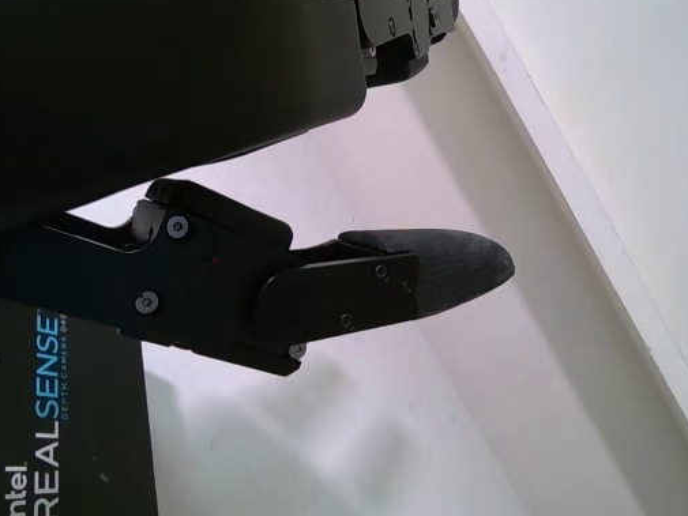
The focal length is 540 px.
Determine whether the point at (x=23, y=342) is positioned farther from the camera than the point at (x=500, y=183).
no
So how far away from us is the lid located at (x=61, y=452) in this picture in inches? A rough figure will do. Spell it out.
five inches
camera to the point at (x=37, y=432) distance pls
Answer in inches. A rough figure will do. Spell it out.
five inches
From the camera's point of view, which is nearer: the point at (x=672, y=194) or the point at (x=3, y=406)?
the point at (x=3, y=406)
